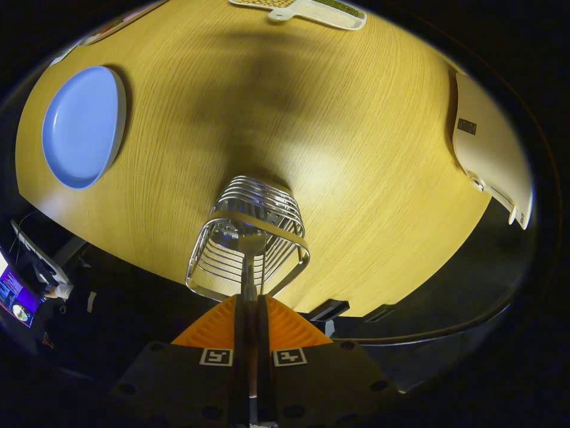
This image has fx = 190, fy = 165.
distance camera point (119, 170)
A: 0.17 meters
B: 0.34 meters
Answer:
A
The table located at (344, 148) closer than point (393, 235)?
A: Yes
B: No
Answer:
A
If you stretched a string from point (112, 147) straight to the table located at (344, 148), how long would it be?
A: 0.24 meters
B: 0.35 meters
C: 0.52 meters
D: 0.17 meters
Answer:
A
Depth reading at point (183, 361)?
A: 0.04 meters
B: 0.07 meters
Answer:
A
